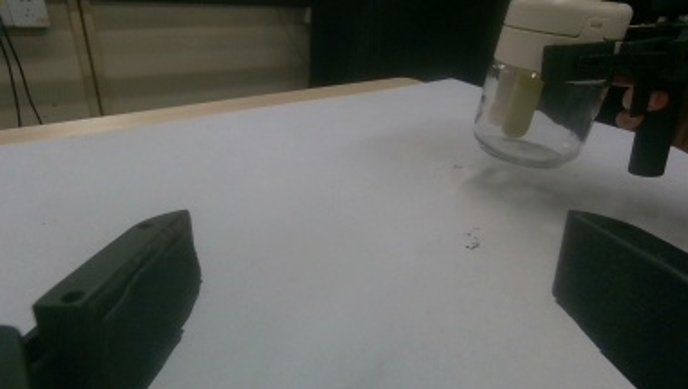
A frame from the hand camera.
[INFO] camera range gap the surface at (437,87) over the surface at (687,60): 39.8 cm
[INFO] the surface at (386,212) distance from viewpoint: 30.0 cm
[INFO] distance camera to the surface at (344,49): 158.4 cm
